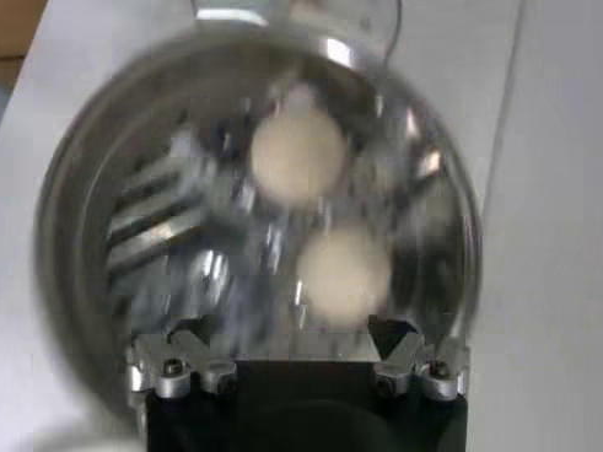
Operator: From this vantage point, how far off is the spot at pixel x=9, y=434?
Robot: 386 millimeters
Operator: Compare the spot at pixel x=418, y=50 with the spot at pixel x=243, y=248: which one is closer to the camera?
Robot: the spot at pixel x=243, y=248
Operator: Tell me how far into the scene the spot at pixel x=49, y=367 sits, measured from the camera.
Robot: 404 millimeters
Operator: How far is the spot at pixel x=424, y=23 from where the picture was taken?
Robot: 578 millimeters
